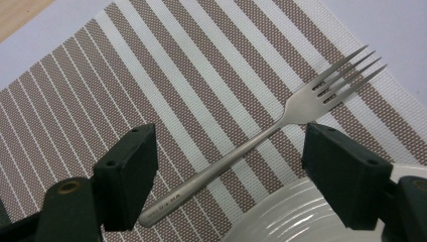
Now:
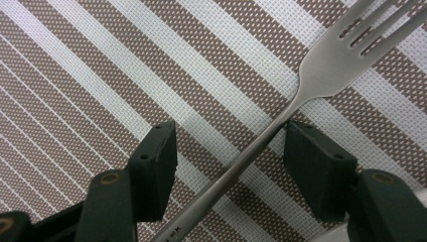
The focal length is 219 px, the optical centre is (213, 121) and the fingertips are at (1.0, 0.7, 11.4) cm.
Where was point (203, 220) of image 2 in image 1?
[196, 196]
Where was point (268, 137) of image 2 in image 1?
[256, 142]
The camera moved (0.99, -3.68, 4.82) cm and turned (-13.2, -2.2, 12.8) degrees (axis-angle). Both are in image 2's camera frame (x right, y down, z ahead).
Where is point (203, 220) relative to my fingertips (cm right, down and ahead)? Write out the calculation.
Same point in image 1: (196, 196)
Lens distortion: small
With the camera's turn undone = (196, 196) rotated by (13.2, 2.2, -12.8) degrees = (216, 144)
Disparity in y = 144 - 220 = -76 px
Pixels from centre = 144 - 121 = 23 px
Depth = (focal length · move down - pixels from centre · move ahead) / disparity = (219 · (-3.68) - 23 · 4.82) / (-76) = (-805.92 - 110.86) / (-76) = -916.78 / (-76) = 12.1 cm
Right of the camera = (x - centre x) · depth / focal length = (203 - 213) · 12.1 / 219 = -0.6 cm
Down from the camera = (y - centre y) · depth / focal length = (220 - 121) · 12.1 / 219 = 5.5 cm
From the fingertips = (right, down, depth) - fingertips = (-0.6, 5.5, 12.1) - (1.0, 0.7, 11.4) = (-1.6, 4.8, 0.7) cm
Between the fingers? no
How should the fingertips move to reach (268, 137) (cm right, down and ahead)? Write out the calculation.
Same point in image 1: (256, 142)
Lens distortion: small
With the camera's turn undone = (256, 142) rotated by (13.2, 2.2, -12.8) degrees = (263, 80)
Disparity in y = 80 - 137 = -57 px
Pixels from centre = 80 - 121 = -41 px
Depth = (focal length · move down - pixels from centre · move ahead) / disparity = (219 · (-3.68) - (-41) · 4.82) / (-57) = (-805.92 - (-197.62)) / (-57) = -608.3 / (-57) = 10.7 cm
Right of the camera = (x - centre x) · depth / focal length = (268 - 213) · 10.7 / 219 = 2.7 cm
Down from the camera = (y - centre y) · depth / focal length = (137 - 121) · 10.7 / 219 = 0.8 cm
From the fingertips = (right, down, depth) - fingertips = (2.7, 0.8, 10.7) - (1.0, 0.7, 11.4) = (1.7, 0.1, -0.7) cm
Between the fingers? yes
